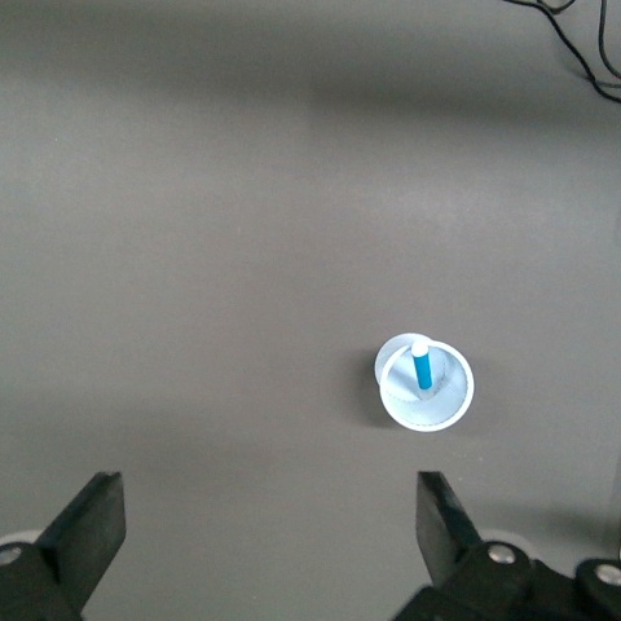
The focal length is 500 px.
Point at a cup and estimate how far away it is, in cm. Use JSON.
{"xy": [444, 403], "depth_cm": 53.5}
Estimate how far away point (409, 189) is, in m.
0.569
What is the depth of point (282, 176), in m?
0.576
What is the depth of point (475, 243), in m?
0.570
